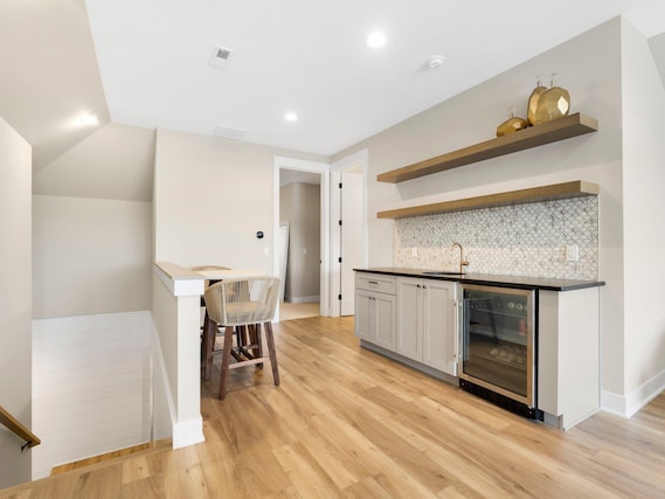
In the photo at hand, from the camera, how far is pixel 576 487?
1.46m

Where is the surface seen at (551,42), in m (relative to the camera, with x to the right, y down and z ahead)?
(1.66, -1.57, 2.39)

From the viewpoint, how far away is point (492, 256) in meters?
2.87

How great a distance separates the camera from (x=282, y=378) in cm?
279

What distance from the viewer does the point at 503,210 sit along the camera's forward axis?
279cm

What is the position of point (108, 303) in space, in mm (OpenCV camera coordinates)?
(-3755, 902, 5413)

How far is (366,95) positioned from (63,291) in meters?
5.46

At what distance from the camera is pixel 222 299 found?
2.47 meters

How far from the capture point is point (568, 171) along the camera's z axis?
7.72 ft

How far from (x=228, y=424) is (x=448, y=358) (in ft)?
5.56

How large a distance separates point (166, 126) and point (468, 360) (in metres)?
4.38

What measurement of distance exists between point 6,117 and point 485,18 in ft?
12.7

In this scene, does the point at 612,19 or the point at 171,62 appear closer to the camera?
the point at 612,19

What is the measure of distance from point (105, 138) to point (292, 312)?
373 centimetres

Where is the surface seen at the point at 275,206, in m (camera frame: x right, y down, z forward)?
(-0.88, -0.67, 4.96)

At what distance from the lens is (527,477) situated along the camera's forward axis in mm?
1532

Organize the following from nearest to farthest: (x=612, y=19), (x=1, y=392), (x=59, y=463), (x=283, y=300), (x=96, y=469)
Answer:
1. (x=96, y=469)
2. (x=612, y=19)
3. (x=1, y=392)
4. (x=59, y=463)
5. (x=283, y=300)

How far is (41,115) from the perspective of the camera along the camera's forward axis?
117 inches

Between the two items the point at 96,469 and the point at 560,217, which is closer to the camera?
the point at 96,469

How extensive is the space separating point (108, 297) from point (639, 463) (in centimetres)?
657

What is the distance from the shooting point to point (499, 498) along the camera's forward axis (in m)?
1.40

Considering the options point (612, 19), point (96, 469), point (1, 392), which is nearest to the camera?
point (96, 469)

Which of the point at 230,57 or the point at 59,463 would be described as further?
the point at 59,463
